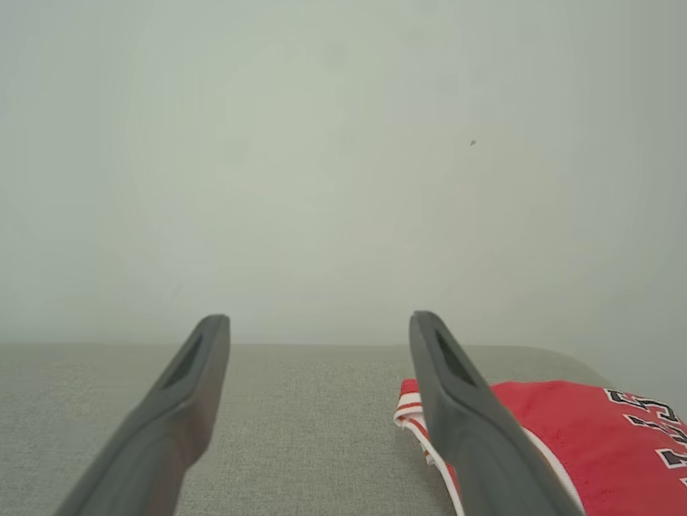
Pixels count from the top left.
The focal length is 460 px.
> Less than 20 in between the lens and the garment at (658, 492)?
yes
> What's the z-distance of point (591, 293) from the camera?
25.1 in
> Which sits further from the lens, point (570, 472) or point (539, 25)?
point (539, 25)
> Quick one: depth of point (561, 445)?
10.2 in
> How far is point (510, 77) from me, looking through this camera?
21.8 in
> What's the distance to point (314, 446) from the camera position?
12.7 in
